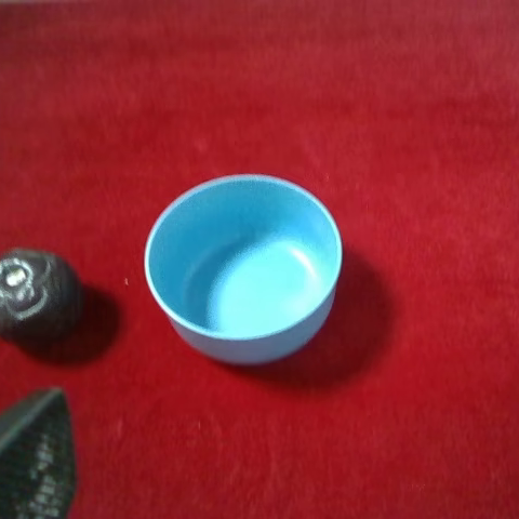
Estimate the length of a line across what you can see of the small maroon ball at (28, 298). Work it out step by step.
Real size: about 5.3 cm
Opposite edges: (28, 250), (28, 341)
Apparent size = 341 - 250 = 91 px
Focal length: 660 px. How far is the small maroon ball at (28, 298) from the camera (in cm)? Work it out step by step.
Distance from the camera = focal length * real size / apparent size = 660 * 5.3 / 91 = 38.4 cm
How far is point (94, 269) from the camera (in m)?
0.440
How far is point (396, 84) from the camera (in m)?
0.532
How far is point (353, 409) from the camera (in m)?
0.384
